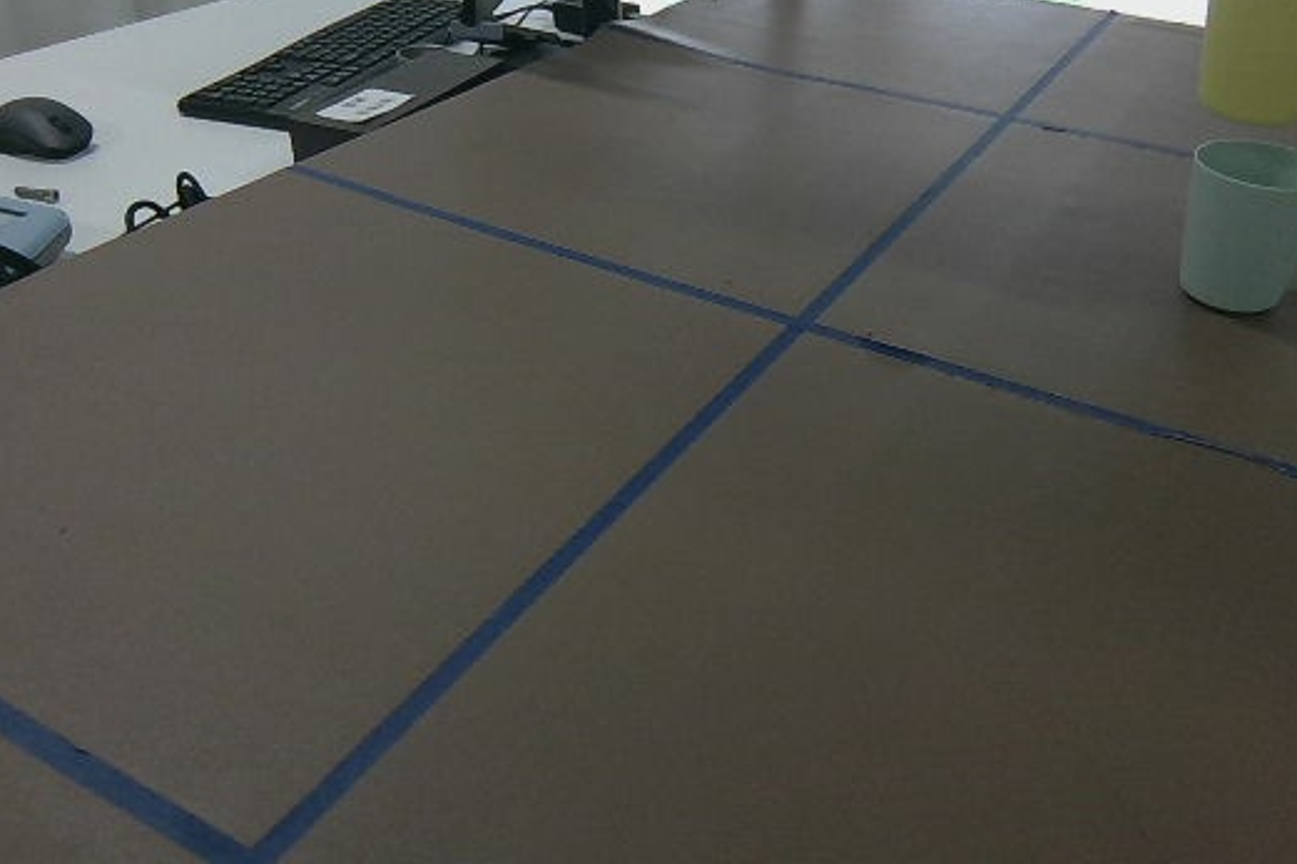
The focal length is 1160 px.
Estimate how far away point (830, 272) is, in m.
0.70
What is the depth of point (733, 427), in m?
0.56
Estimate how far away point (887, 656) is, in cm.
44.0
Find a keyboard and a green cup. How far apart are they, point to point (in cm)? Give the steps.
Keyboard: pixel (337, 61), depth ≈ 120.9 cm
Green cup: pixel (1253, 222), depth ≈ 64.3 cm
Offset across the image ≈ 73.1 cm
Depth offset = 120.9 - 64.3 = 56.6 cm
Straight-line distance = √(offset across the image² + depth offset²) = √(73.1² + 56.6²) = 92.5 cm
